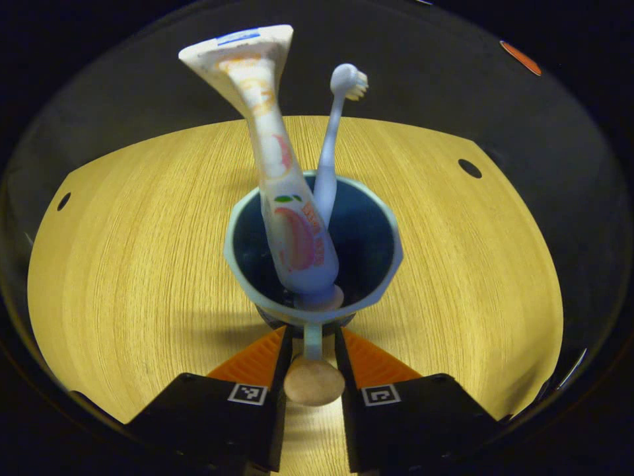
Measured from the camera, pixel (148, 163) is 30.8 centimetres away.
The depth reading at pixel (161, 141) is 34.8 centimetres.
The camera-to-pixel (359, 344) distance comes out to 10.5 centimetres.
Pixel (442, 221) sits 27.2 centimetres from the camera.
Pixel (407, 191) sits 29.7 centimetres from the camera.
